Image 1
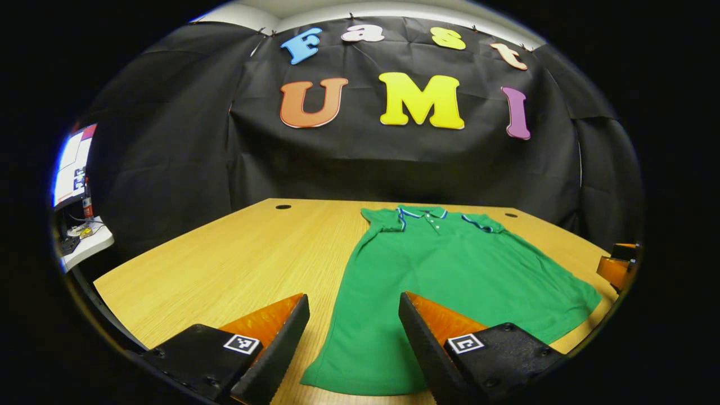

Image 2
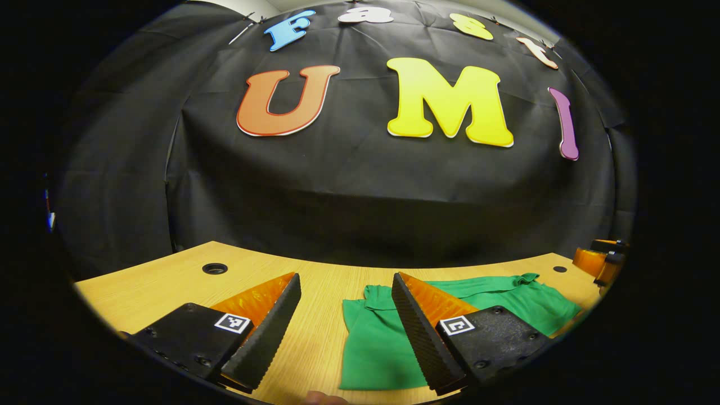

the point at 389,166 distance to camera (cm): 38
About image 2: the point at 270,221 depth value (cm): 42
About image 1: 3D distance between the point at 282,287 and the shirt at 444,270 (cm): 24
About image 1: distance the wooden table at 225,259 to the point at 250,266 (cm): 6
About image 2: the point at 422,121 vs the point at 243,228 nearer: point at 422,121
